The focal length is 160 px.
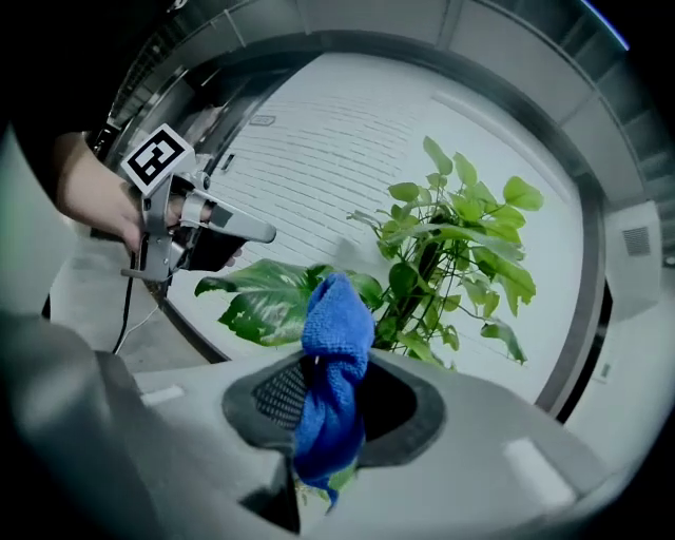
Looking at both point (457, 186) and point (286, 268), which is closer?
point (286, 268)

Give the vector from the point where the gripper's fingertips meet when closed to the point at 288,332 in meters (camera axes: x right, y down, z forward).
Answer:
(-0.087, 0.068, 0.180)

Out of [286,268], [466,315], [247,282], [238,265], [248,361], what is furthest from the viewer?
[238,265]

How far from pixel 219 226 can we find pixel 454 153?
4.309ft

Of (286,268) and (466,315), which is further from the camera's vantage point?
(466,315)

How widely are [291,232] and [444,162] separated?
2.596ft

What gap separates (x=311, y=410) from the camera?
0.267 feet

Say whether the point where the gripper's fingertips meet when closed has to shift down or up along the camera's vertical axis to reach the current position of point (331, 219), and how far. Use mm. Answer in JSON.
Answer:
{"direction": "up", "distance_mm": 328}

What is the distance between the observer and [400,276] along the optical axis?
37.3 centimetres

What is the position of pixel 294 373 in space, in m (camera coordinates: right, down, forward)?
(-0.024, 0.060, 0.080)

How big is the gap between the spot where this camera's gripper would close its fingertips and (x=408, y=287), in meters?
0.301

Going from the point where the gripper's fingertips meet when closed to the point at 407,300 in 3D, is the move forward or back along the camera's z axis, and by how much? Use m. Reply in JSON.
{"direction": "forward", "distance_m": 0.352}

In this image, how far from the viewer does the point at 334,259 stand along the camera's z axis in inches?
33.32

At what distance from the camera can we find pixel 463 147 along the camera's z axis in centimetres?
76.6

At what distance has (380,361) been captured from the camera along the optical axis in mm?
82

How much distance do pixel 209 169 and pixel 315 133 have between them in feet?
3.073

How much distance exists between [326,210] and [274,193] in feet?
1.206

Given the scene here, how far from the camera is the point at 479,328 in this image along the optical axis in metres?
0.736

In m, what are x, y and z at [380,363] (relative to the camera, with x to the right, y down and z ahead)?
(0.023, 0.052, 0.079)

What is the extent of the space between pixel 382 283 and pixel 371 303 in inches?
19.19

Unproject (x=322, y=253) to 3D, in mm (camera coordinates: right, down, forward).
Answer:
(-84, -86, 857)

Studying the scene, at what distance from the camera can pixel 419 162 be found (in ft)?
2.633

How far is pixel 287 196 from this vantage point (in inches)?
35.38

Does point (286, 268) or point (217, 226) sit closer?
point (217, 226)

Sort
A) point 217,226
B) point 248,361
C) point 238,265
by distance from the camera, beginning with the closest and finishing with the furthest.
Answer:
point 248,361, point 217,226, point 238,265

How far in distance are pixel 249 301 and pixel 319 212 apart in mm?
700

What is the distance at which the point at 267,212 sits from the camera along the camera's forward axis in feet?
2.998
